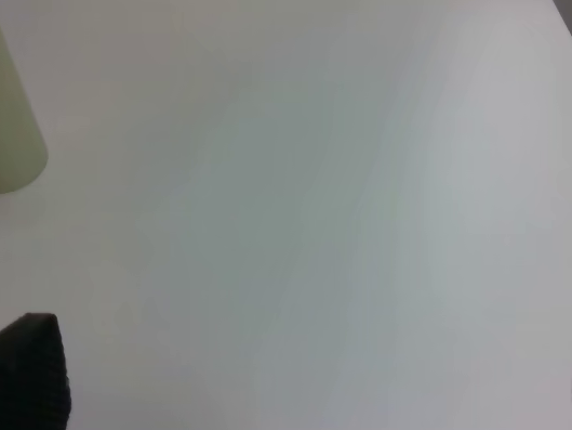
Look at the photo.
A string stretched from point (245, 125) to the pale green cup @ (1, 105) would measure 16 cm.
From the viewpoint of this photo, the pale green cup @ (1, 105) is 39 cm away.
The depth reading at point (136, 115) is 49 cm.
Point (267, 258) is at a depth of 42 cm.
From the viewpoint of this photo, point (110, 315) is 39 cm away.
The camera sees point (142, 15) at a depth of 56 cm.
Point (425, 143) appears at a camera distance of 48 cm.
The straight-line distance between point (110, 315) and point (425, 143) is 25 cm.
